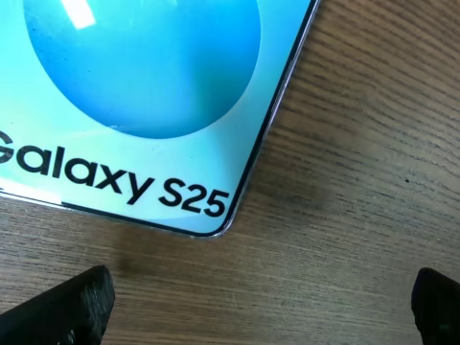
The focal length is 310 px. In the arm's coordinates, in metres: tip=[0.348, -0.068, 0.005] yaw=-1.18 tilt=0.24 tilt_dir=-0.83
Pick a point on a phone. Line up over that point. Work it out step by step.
Phone: at (124, 90)
Spot straight below the gripper: (254, 249)
Error right in the image ≈ -0.034 m
Error up in the image ≈ 0.057 m
Image right, in the arm's axes = (cos(yaw), sin(yaw)) = (cos(-1.18), sin(-1.18)) = (0.381, -0.925)
Image up, in the arm's axes = (-sin(yaw), cos(yaw)) = (0.925, 0.381)
Move = error right × image right + error up × image up = -0.034 × (0.381, -0.925) + 0.057 × (0.925, 0.381) = (0.040, 0.053) m
New position = tip + move = (0.348, -0.068) + (0.040, 0.053) = (0.388, -0.015) m
Length of the move = √(0.040² + 0.053²) = 0.066 m
Lined up before moving (within 0.02 m)? 0.066 ≥ 0.02, so no
